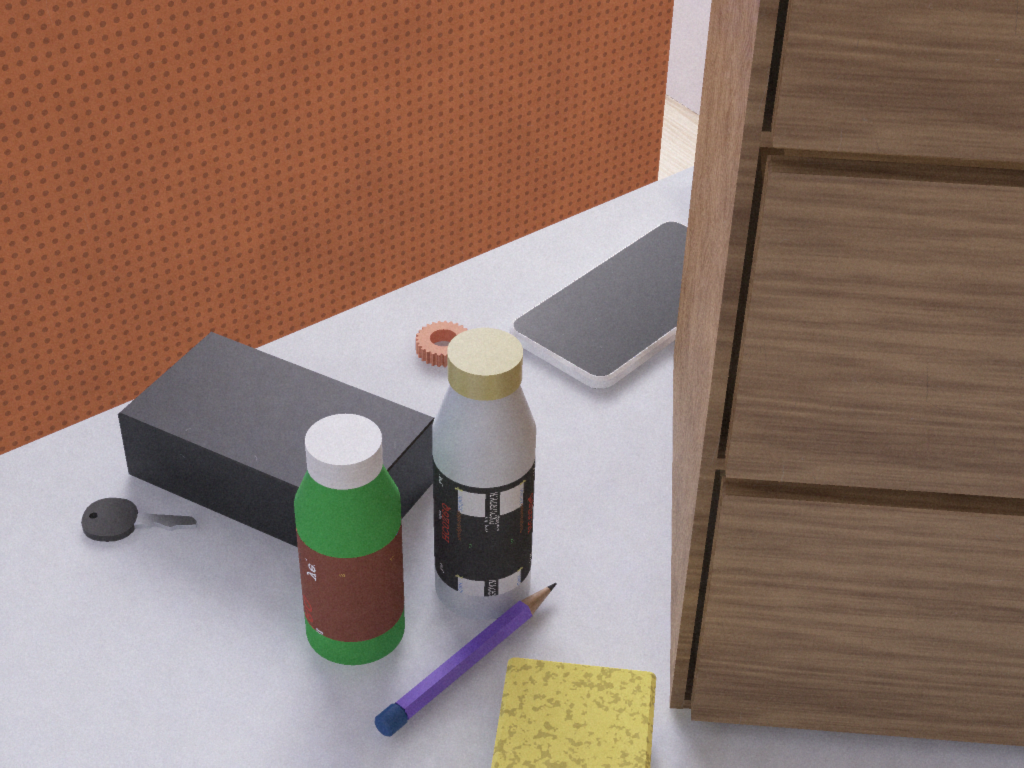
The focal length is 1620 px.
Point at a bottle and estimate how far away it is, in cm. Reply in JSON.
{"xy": [349, 543], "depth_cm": 64.3}
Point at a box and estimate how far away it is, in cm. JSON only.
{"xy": [255, 433], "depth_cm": 74.2}
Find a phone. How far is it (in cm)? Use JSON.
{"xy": [611, 311], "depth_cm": 86.9}
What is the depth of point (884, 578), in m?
0.600
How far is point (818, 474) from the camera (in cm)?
57.0
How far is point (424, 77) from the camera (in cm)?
131.2
